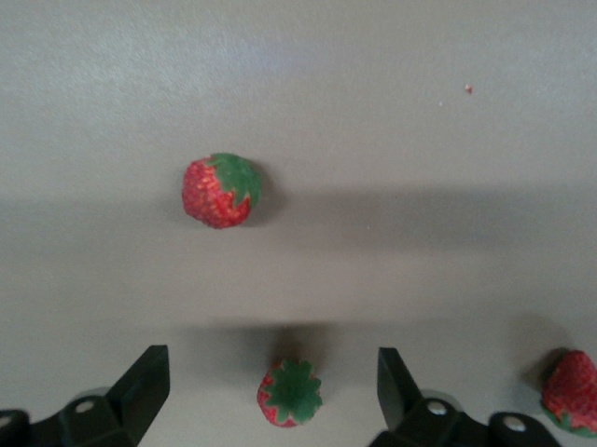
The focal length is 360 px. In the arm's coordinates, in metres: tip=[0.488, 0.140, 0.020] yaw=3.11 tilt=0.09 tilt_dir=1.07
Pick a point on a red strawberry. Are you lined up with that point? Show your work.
Red strawberry: pixel (222, 183)
Going straight down, the gripper lands at: (281, 328)
Offset right in the picture: about -0.020 m
Offset up in the picture: about 0.078 m
Picture right, in the arm's axes = (cos(yaw), sin(yaw)) = (cos(3.11), sin(3.11)) = (-1.000, 0.032)
Picture up, in the arm's axes = (-sin(yaw), cos(yaw)) = (-0.032, -1.000)
Move = offset right * picture right + offset up * picture up = -0.020 * (-1.000, 0.032) + 0.078 * (-0.032, -1.000) = (0.018, -0.079) m
Target = tip + move = (0.488, 0.140) + (0.018, -0.079) = (0.506, 0.061) m
Length of the move = sqrt(0.018^2 + (-0.079)^2) = 0.081 m
Lined up (within 0.02 m)? 0.081 >= 0.02, so no
